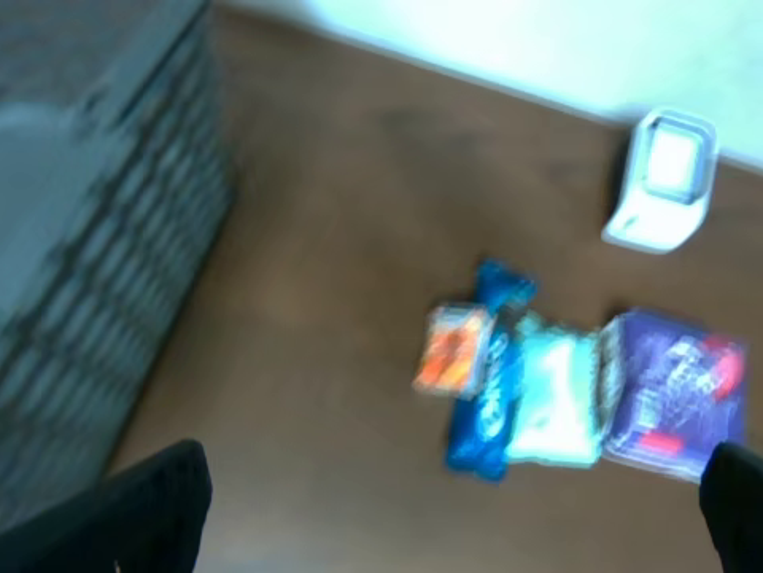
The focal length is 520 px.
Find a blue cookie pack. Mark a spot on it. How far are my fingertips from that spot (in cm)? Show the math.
Where the fingertips would meet: pixel (446, 469), depth ≈ 9.5 cm
Blue cookie pack: pixel (485, 413), depth ≈ 44.3 cm
Ahead = object depth − fingertip depth = 44.3 − 9.5 = 34.8 cm
Right of the fingertips ≈ 3.0 cm
Down from the fingertips ≈ 7.4 cm
Total distance = √(ahead² + right² + down²) = √(34.8² + 3.0² + 7.4²) = 35.7 cm
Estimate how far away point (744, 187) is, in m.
0.643
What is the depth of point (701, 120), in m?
0.604
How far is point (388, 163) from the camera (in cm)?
55.0
